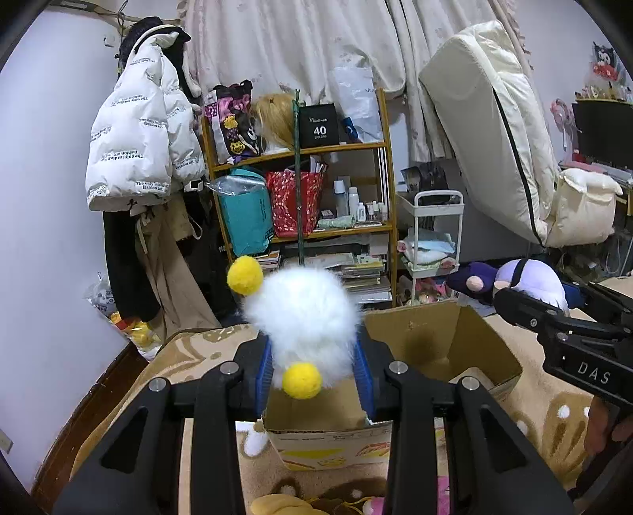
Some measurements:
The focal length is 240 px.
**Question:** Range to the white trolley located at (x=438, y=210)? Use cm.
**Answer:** 73.0 cm

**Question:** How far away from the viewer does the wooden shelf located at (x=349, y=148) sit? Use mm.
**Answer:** 810 mm

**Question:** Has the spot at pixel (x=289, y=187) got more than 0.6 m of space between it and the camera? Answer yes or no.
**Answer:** Yes

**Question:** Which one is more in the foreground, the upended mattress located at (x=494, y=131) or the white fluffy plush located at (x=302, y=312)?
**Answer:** The white fluffy plush

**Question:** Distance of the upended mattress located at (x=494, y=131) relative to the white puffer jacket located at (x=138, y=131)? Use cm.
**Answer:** 105.2 cm

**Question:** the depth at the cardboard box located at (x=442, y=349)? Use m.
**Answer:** 0.305 m

